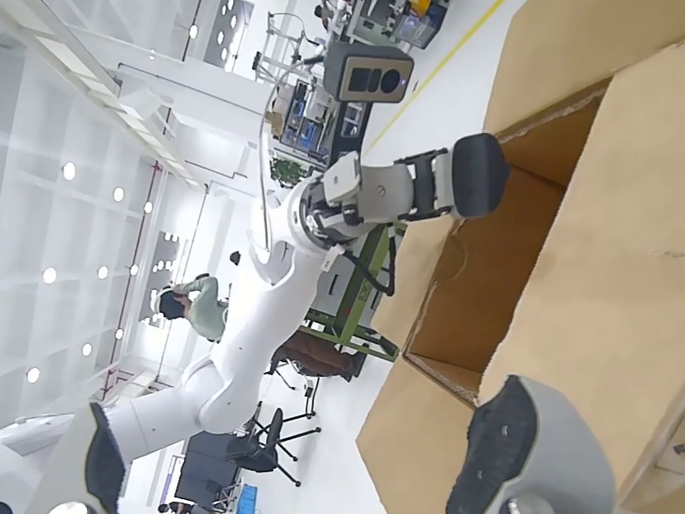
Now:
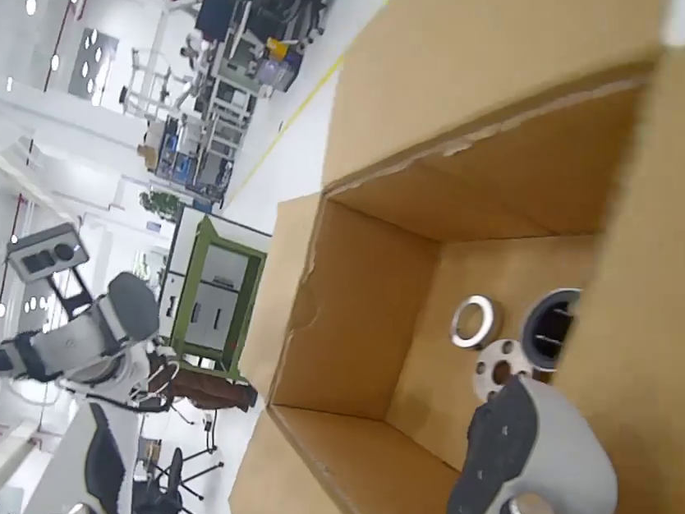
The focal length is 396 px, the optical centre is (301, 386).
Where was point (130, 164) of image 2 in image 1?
[257, 131]
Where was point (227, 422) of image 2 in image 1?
[328, 389]
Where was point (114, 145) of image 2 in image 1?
[244, 112]
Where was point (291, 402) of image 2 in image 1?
[427, 353]
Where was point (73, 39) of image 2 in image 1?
[211, 6]
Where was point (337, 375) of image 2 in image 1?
[477, 330]
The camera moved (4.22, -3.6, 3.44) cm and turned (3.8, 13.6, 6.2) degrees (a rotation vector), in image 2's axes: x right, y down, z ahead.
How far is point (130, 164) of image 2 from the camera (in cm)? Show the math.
In image 1: (257, 131)
Lens distortion: too large to triangulate
Depth ≈ 527.0 cm
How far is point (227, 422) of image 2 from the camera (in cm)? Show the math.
In image 1: (328, 389)
Lens distortion: small
With the camera's turn undone = (328, 389) rotated by (-3.8, -13.6, -6.2) degrees = (235, 418)
Disparity in x = 235 - 227 = 8 px, too small to triangulate
Depth ≈ 361.0 cm
